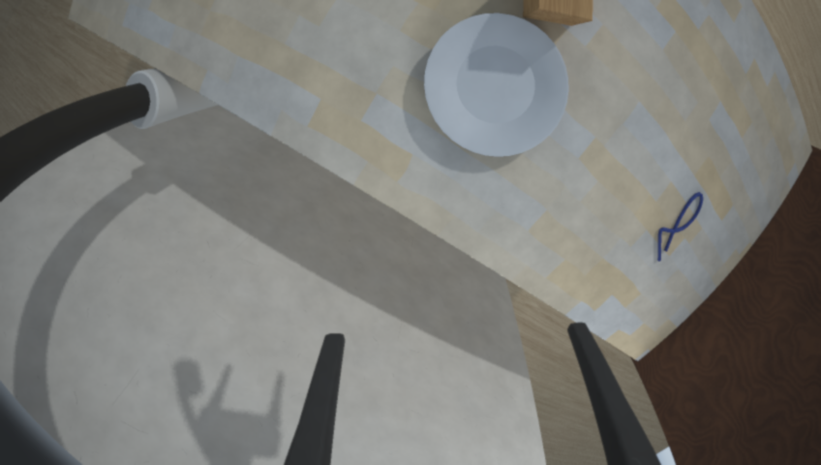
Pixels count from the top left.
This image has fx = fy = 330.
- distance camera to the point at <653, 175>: 356 mm
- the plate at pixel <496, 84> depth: 326 mm
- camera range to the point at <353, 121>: 362 mm
